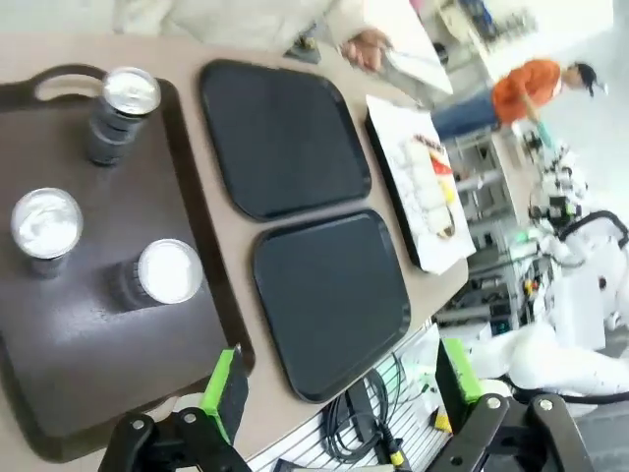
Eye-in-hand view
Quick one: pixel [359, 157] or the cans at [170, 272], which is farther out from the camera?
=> pixel [359, 157]
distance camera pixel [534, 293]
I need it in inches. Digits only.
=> 85.5
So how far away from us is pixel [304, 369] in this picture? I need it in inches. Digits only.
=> 19.1
